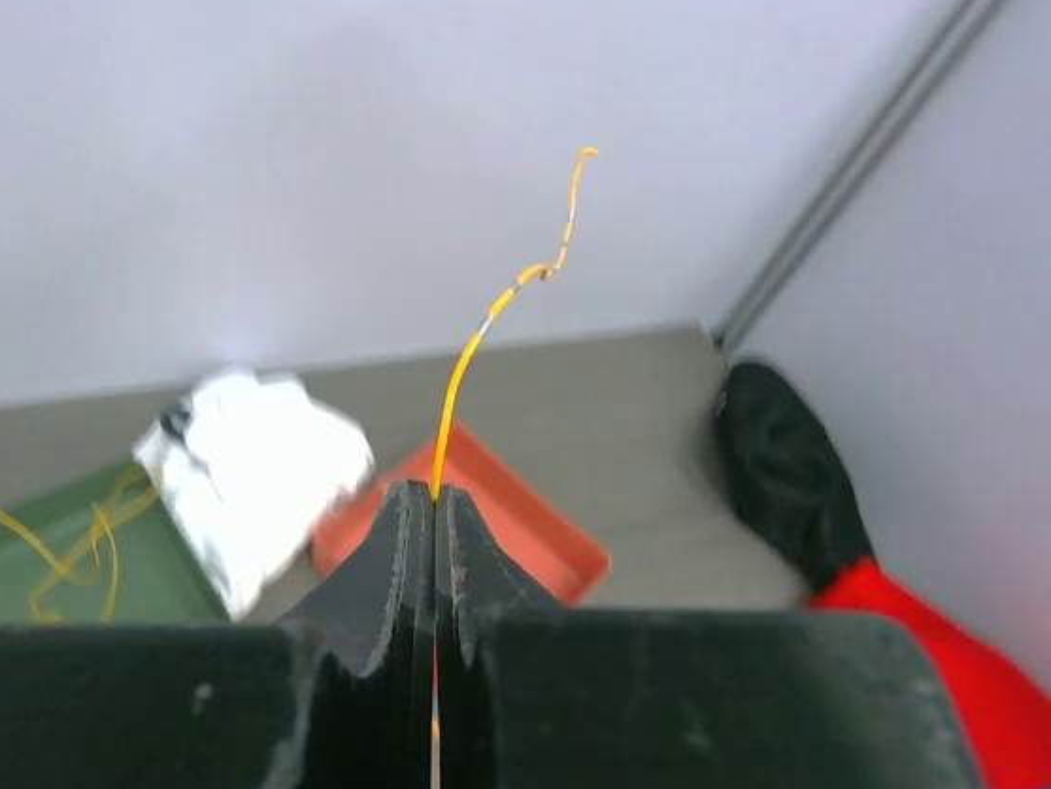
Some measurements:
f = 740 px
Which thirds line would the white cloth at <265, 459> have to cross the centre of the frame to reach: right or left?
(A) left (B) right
(B)
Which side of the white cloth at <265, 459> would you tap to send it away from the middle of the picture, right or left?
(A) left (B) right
(B)
